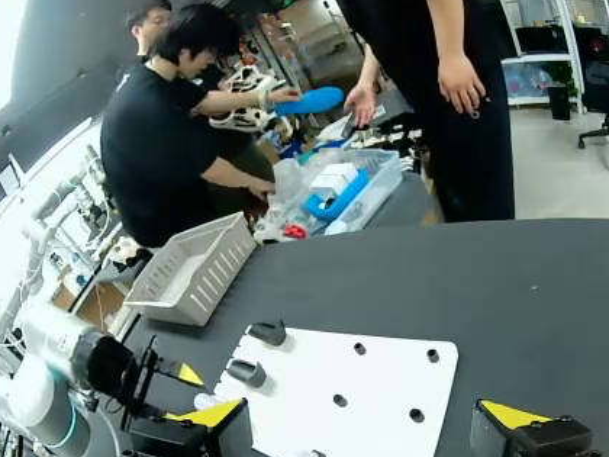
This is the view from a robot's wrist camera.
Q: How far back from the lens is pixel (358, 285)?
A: About 39.5 centimetres.
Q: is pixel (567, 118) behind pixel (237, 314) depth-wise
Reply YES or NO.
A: YES
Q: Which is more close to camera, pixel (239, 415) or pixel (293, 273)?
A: It's pixel (239, 415).
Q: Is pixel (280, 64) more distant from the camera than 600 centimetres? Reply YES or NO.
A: NO
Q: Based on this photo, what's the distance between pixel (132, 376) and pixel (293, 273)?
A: About 29.7 centimetres apart.
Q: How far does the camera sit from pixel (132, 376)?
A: I'd say 31.2 centimetres.
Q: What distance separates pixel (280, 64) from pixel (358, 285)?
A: They're about 344.5 centimetres apart.
